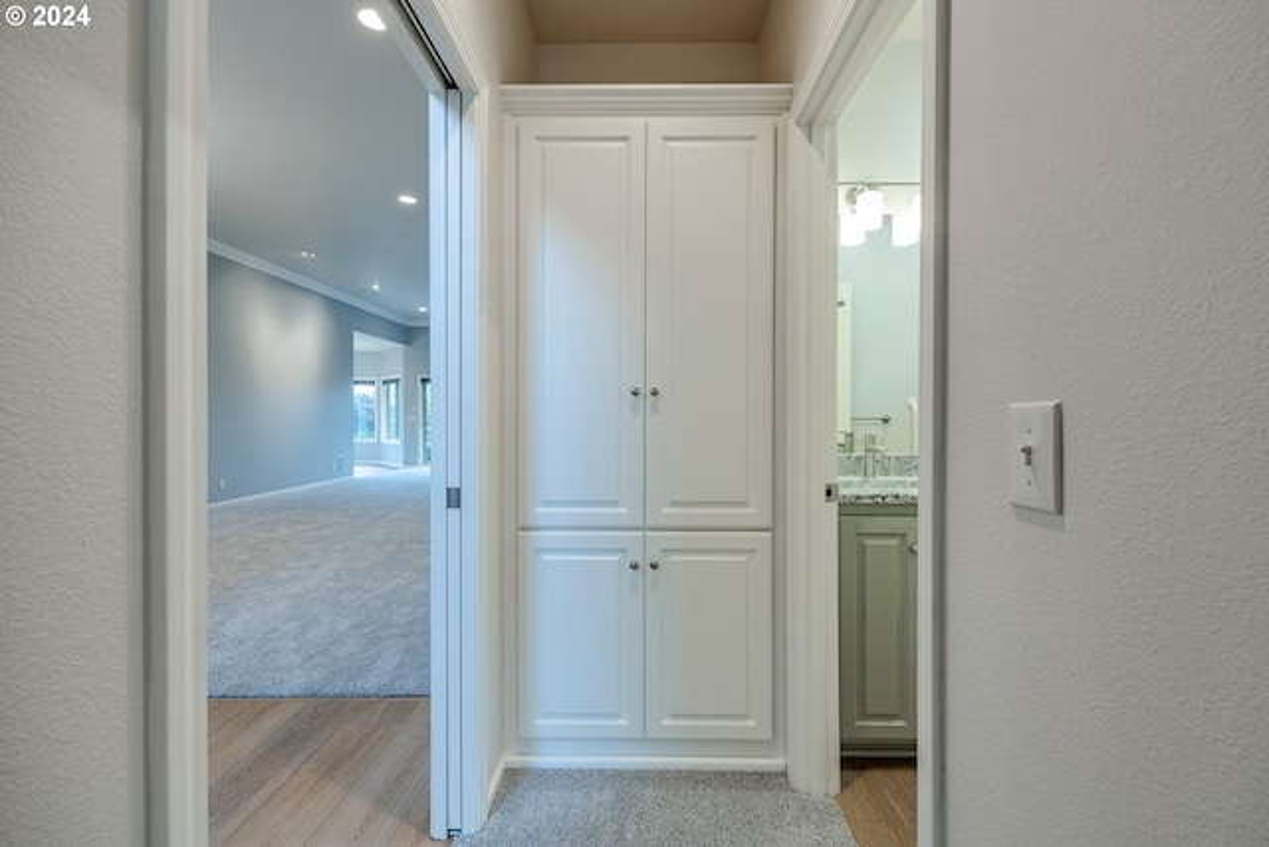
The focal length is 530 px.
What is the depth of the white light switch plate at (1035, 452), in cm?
60.2
